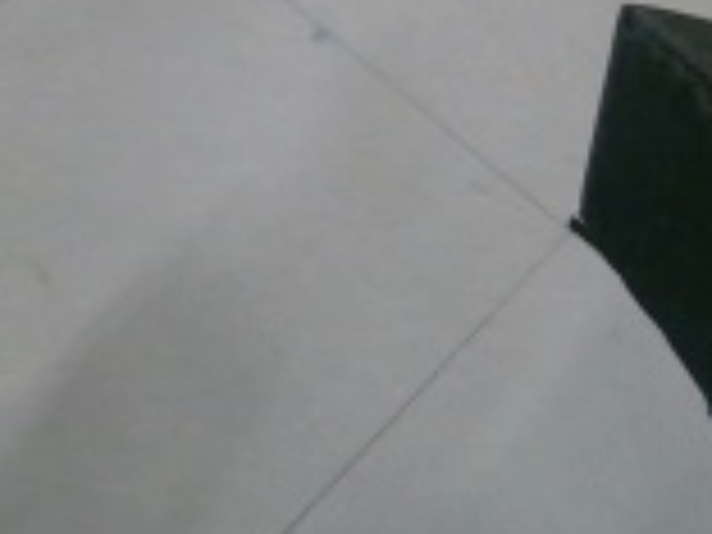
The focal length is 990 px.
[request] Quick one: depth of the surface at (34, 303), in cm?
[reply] 14.1 centimeters
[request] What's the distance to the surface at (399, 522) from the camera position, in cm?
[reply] 13.8 centimeters
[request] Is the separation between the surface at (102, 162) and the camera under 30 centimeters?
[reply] yes
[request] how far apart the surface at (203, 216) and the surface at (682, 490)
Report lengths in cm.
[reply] 7.5 centimeters
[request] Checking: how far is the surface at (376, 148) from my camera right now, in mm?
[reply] 157 millimeters
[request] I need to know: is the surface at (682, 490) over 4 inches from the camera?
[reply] yes
